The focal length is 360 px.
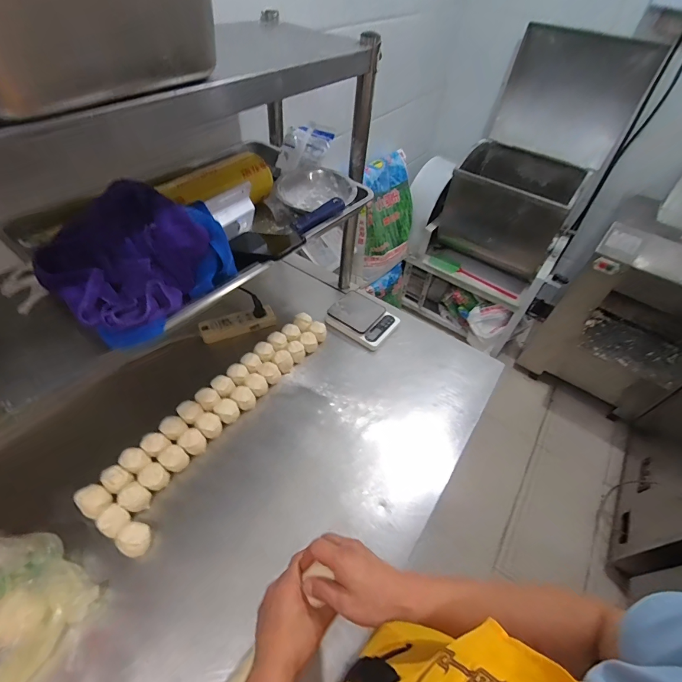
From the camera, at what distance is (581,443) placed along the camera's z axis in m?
1.570

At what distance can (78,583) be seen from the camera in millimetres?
559

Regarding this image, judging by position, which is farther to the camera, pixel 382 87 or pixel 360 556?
pixel 382 87

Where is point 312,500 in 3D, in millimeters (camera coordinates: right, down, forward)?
(-53, 298, 672)

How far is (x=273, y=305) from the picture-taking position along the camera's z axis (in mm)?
1216

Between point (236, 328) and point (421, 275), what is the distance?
124.5 centimetres

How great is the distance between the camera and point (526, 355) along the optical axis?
191.2 cm

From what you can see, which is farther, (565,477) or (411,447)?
(565,477)

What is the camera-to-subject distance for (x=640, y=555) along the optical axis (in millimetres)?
1189

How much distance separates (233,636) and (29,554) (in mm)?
315

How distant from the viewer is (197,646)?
0.538m

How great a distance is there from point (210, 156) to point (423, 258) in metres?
1.188

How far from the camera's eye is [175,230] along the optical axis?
1.684ft

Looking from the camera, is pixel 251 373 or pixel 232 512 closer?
pixel 232 512

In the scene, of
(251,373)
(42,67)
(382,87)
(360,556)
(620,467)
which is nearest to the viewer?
(42,67)

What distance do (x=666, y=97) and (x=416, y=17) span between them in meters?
1.352

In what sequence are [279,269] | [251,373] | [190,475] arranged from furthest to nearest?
[279,269]
[251,373]
[190,475]

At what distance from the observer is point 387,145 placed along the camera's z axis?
6.334 ft

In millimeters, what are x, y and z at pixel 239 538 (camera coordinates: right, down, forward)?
(-177, 344, 630)

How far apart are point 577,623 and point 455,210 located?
161.4 cm

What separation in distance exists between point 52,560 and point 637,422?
192.7cm

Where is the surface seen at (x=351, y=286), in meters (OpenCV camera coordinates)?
(0.032, -0.160, 1.068)

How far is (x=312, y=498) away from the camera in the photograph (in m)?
0.675
